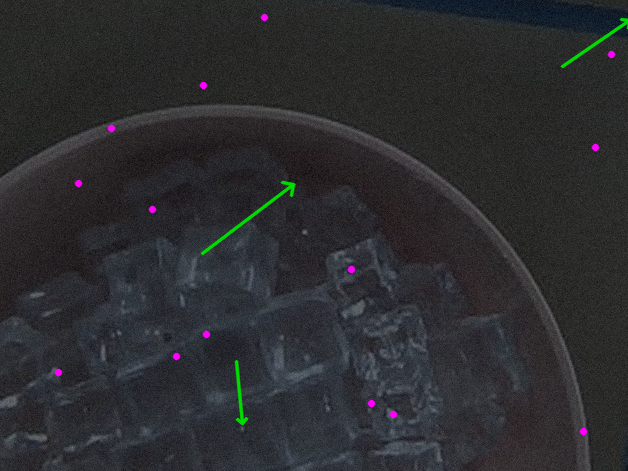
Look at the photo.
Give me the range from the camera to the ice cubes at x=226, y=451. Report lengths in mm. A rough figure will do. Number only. 340
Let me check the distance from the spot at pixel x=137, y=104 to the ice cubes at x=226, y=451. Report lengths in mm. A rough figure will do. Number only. 134
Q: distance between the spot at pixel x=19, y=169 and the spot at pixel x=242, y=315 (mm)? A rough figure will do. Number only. 80
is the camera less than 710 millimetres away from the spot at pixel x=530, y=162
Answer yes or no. Yes.
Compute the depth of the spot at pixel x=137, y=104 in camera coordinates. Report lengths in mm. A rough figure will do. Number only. 400
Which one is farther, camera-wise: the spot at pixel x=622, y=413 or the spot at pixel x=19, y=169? spot at pixel x=622, y=413
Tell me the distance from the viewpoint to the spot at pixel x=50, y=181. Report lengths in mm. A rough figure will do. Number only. 315
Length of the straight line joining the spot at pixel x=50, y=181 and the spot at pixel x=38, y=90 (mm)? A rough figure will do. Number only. 97
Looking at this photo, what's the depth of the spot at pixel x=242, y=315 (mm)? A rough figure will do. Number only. 336
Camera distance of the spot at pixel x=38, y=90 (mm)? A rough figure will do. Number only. 401
